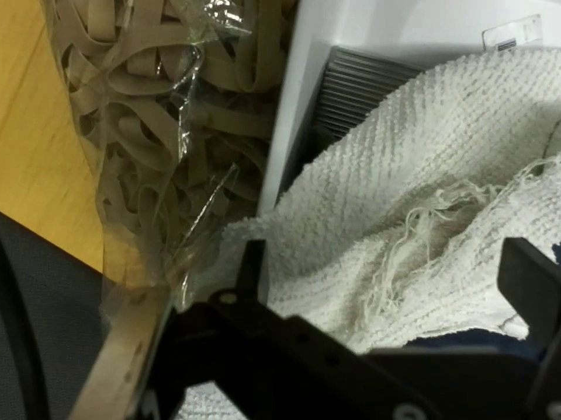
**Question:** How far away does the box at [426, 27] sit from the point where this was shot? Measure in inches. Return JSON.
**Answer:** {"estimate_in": 10.0}

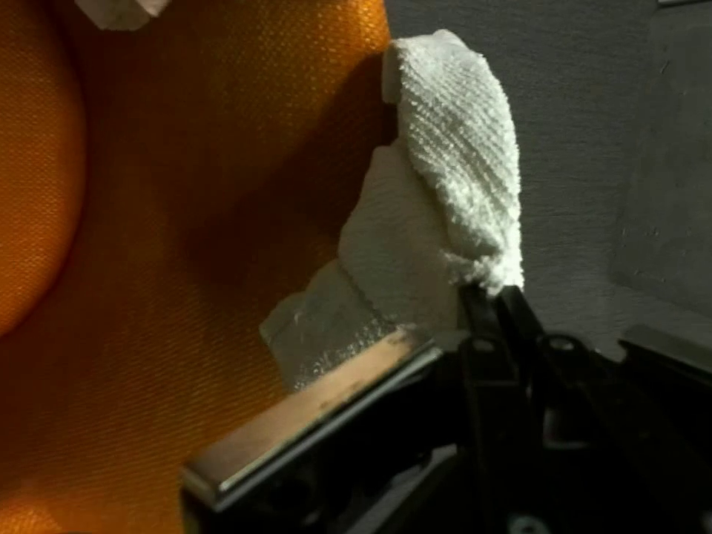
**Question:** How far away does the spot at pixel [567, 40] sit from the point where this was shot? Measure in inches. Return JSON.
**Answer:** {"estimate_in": 51.0}

